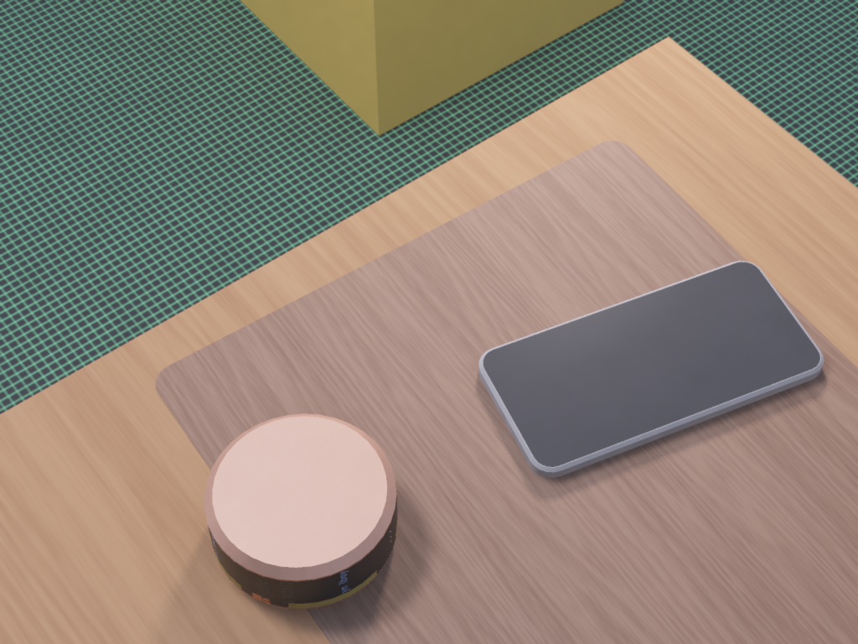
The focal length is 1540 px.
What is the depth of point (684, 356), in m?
0.752
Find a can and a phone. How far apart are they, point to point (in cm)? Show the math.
Can: pixel (302, 511), depth ≈ 67.0 cm
Phone: pixel (648, 367), depth ≈ 74.8 cm
Gap across the image ≈ 17.3 cm
Depth gap = 74.8 - 67.0 = 7.8 cm
Distance = √(gap across the image² + depth gap²) = √(17.3² + 7.8²) = 19.0 cm
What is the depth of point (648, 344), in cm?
75.7
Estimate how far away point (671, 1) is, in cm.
222.7
